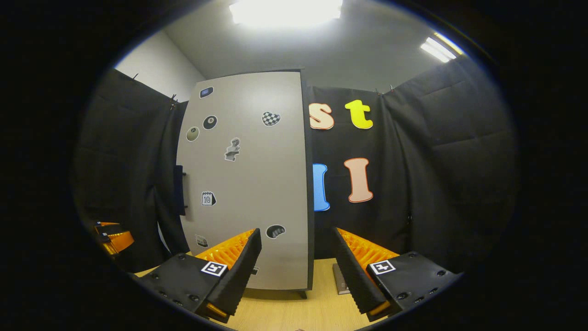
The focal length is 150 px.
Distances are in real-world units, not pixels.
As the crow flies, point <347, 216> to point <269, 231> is 62.8 cm.
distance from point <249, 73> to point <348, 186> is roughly 83.1 cm
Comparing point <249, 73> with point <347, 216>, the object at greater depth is point <347, 216>.
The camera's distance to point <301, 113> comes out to 36.3 cm.
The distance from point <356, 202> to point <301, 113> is 70.2 cm.
